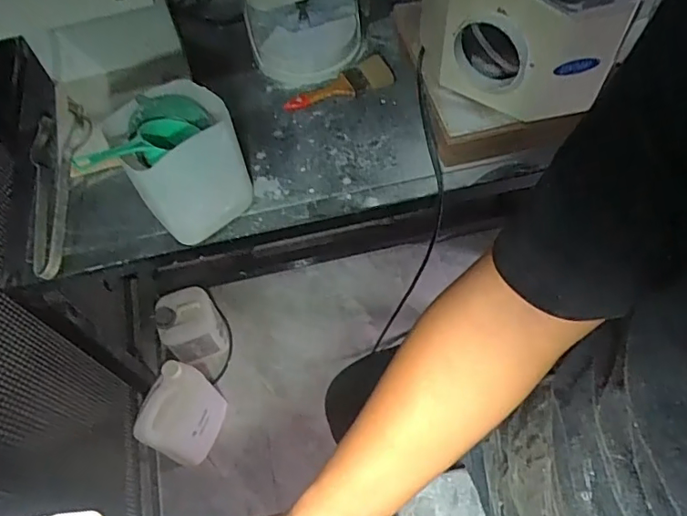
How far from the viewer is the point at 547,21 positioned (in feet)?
2.133

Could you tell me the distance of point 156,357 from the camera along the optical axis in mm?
1291

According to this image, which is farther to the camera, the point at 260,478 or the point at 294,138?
the point at 260,478

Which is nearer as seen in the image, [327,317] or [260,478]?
[260,478]

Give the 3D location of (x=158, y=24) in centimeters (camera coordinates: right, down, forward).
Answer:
(-30.4, -38.5, 87.8)

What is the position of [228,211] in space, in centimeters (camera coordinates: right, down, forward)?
(-16.9, -6.9, 78.3)

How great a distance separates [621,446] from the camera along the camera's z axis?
29.1cm

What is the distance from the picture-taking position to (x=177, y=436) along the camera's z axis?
1153 millimetres

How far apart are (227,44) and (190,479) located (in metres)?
0.994

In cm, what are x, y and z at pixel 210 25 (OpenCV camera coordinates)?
(-24.4, -42.5, 97.4)

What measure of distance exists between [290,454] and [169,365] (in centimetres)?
38.8

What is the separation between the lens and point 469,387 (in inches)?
15.18

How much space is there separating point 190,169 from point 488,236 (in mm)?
1004

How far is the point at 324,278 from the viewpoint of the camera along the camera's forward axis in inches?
59.86

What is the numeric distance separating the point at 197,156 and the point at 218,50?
0.406 meters

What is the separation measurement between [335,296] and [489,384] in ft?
3.826

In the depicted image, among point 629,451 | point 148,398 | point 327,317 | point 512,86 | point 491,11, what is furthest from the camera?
point 327,317

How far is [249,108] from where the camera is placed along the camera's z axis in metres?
0.895

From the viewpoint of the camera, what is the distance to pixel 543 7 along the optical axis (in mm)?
639

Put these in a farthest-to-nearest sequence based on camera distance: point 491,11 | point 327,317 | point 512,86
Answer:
point 327,317
point 512,86
point 491,11

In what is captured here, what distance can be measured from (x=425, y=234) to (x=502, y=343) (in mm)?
1059

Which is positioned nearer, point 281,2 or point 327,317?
point 281,2

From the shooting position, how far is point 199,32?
990 millimetres
